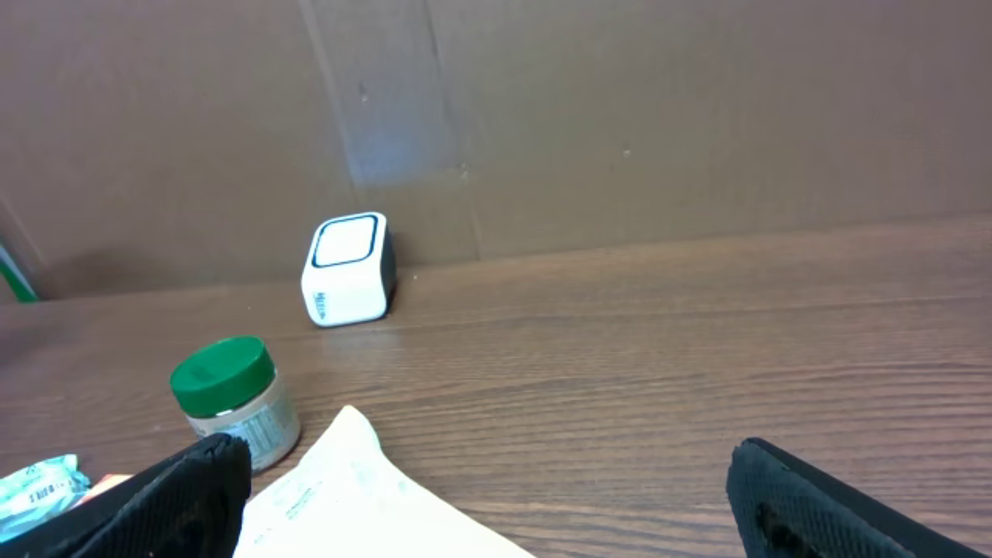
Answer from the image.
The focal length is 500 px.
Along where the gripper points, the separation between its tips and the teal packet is 191 mm.
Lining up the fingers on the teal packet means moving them 323 mm left and 217 mm down.
